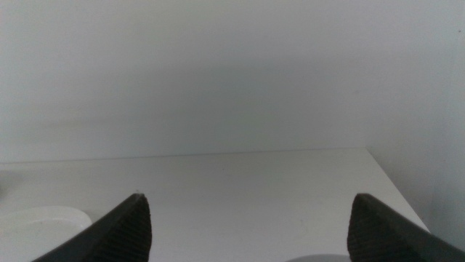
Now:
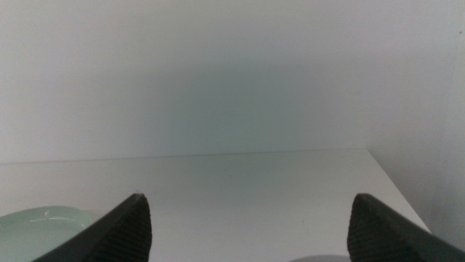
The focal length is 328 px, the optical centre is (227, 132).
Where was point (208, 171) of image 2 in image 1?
[207, 170]
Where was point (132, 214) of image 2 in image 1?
on the gripper
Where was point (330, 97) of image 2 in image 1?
[329, 96]
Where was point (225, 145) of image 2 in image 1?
[224, 145]
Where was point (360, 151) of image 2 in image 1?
[359, 150]
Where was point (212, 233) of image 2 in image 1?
[211, 233]
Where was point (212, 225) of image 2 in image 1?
[211, 225]
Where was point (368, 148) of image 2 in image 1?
[366, 148]
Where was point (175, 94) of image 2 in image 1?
[173, 93]
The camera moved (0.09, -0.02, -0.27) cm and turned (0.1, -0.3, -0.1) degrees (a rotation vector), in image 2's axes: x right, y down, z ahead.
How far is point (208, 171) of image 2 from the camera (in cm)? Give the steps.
In image 1: (207, 170)
Lens distortion: small
Corrected for the turn = (207, 170) rotated by (-0.1, 0.3, 0.1) degrees = (209, 171)
Disparity in x = 209 - 208 = 1 px, too small to triangulate
Depth ~ 60.7 cm
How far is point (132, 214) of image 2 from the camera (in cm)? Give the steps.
In image 1: it moves with the camera, so can't triangulate
Depth ~ 10.0 cm
